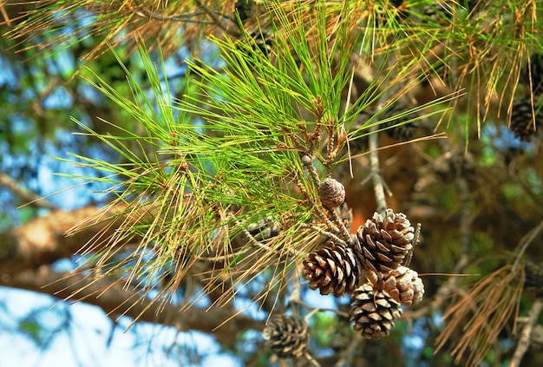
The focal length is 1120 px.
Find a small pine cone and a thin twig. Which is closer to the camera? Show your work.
Small pine cone: at (384, 241), depth ~ 83.7 cm
Thin twig: at (376, 173), depth ~ 111.6 cm
Comparison: 83.7 < 111.6
Closer to the camera: small pine cone
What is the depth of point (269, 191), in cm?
88.8
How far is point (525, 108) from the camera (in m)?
1.19
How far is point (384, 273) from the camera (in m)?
0.86
